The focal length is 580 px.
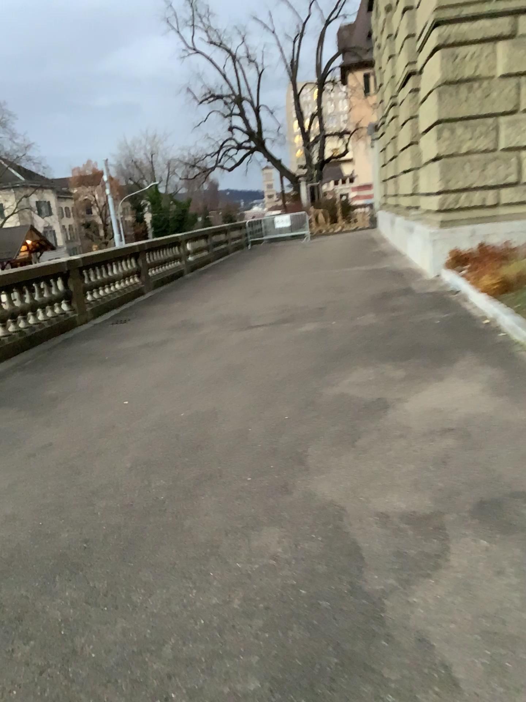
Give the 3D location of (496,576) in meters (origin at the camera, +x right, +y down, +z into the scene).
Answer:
(0.86, 0.85, 2.13)

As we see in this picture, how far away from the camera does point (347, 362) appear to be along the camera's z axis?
16.0 feet

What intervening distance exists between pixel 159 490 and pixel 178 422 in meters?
1.01

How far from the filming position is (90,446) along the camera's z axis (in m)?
3.88

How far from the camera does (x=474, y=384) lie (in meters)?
3.99

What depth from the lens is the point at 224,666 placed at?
6.25ft

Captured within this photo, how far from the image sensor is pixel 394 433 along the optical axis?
344 centimetres

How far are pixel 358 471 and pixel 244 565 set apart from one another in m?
0.91

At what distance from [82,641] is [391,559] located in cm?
120

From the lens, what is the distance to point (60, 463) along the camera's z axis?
3.69m

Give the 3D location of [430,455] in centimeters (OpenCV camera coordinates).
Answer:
(90, 60, 311)

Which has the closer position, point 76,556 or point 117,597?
point 117,597

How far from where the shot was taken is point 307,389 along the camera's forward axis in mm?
4398

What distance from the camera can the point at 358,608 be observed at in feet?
6.76

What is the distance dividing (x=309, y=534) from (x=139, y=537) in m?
0.79

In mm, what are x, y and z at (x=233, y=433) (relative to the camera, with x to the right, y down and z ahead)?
(-189, 587, 3781)

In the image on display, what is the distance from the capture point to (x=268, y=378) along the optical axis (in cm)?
479

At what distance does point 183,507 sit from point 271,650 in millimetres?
1077

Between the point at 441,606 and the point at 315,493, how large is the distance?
953mm
